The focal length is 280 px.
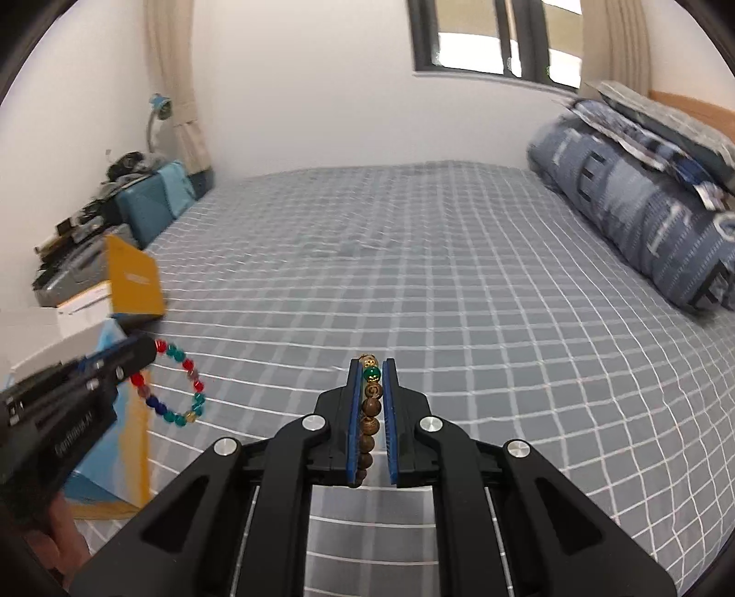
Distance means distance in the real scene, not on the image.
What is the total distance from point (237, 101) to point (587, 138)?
135.2 centimetres

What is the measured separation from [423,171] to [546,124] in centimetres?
56.7

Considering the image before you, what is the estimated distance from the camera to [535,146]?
859 millimetres

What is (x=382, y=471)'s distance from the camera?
0.23 meters

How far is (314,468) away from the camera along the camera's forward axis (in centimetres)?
6.1

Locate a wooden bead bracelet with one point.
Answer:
(371, 413)

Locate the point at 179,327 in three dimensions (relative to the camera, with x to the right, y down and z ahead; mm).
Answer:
(-360, 52, 426)

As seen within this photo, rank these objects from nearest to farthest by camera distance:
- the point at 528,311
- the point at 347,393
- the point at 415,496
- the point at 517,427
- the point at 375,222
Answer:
the point at 347,393
the point at 415,496
the point at 517,427
the point at 528,311
the point at 375,222

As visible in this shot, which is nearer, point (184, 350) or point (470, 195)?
point (184, 350)

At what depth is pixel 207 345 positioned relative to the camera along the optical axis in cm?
38.5

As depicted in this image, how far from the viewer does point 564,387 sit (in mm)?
279

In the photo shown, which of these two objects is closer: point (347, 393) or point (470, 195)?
point (347, 393)

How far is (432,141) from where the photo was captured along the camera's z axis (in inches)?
38.38

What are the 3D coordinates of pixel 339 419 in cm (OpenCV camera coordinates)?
(-1.1, 3.6, 7.8)

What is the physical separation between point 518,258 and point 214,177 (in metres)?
1.34

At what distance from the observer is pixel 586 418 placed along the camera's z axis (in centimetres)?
23.8

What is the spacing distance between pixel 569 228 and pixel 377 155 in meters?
0.76

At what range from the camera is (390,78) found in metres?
0.84
